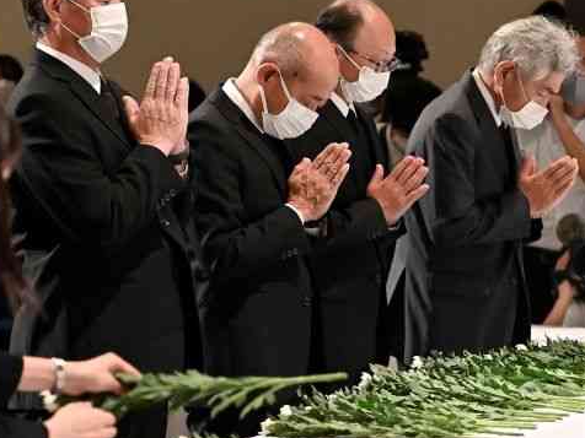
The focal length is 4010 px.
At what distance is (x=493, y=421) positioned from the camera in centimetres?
685

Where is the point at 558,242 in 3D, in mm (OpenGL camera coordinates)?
(997, -88, -15033)

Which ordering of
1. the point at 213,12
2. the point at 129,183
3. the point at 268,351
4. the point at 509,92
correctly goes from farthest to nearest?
the point at 213,12 > the point at 509,92 > the point at 268,351 > the point at 129,183

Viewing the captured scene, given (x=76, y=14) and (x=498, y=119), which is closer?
(x=76, y=14)

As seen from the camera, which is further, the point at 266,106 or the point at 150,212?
the point at 266,106

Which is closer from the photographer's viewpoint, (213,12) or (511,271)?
(511,271)

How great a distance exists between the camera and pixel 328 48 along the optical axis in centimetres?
934

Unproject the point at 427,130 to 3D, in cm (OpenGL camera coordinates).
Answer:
(34, 23, -1025)

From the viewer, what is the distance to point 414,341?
10.4 m

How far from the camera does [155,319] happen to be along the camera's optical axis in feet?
25.3

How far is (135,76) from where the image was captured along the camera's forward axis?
21084 mm

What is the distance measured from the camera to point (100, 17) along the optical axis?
787 centimetres

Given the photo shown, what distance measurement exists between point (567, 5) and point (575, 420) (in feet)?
39.8

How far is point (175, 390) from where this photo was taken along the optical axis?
5.38 meters

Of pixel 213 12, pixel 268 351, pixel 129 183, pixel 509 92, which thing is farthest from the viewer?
pixel 213 12

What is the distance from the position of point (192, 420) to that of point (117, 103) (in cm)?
87

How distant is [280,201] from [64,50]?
1355 mm

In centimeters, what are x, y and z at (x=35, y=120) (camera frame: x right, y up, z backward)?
(-49, 19, -759)

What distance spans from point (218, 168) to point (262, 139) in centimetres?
36

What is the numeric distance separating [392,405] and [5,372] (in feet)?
5.21

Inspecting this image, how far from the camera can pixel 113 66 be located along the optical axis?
21.2 m

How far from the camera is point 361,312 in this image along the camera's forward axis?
31.3 feet

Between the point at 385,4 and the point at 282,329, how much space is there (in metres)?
11.0
